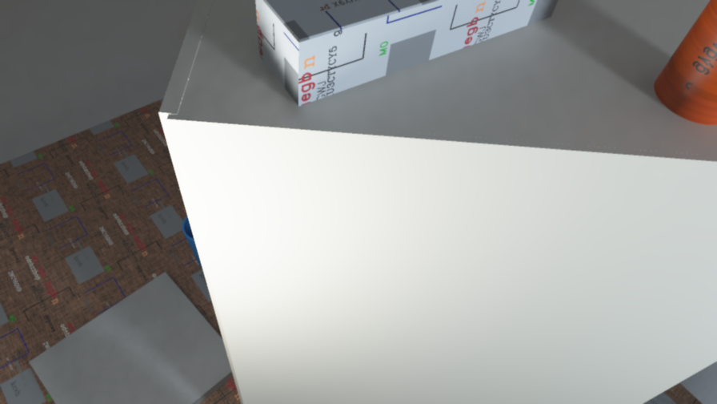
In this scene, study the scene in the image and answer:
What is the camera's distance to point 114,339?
0.854m

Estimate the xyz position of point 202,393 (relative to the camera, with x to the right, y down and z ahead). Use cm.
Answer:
(-23.8, 29.3, 81.6)

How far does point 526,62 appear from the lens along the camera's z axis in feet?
0.993

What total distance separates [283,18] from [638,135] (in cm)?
18.8

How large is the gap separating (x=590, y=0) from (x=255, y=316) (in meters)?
0.331

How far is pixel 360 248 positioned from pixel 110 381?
0.655 meters

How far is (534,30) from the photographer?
1.057 feet

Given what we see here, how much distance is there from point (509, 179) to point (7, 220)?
102.1 centimetres

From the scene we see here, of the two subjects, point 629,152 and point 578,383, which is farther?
point 578,383

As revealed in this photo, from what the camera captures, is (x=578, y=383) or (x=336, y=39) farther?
(x=578, y=383)

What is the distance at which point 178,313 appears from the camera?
2.920 ft

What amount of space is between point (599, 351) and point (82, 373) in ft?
2.416

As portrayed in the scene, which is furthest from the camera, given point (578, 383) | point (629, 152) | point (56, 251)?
point (56, 251)

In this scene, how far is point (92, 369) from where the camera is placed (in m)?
0.823

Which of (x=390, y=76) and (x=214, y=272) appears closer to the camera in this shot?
(x=390, y=76)

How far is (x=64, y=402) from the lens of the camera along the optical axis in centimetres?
79.1

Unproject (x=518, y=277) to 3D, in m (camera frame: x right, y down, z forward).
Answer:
(0.110, 0.052, 0.367)

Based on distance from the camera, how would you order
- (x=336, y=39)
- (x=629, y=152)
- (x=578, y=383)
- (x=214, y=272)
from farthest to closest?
1. (x=578, y=383)
2. (x=214, y=272)
3. (x=629, y=152)
4. (x=336, y=39)

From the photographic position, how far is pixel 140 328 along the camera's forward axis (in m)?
0.869

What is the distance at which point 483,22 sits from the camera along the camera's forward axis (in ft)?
0.974

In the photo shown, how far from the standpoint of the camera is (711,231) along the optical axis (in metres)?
0.318

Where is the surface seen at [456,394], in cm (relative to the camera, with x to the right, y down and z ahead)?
(10.5, 20.7, 57.2)

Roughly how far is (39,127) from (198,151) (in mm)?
2206
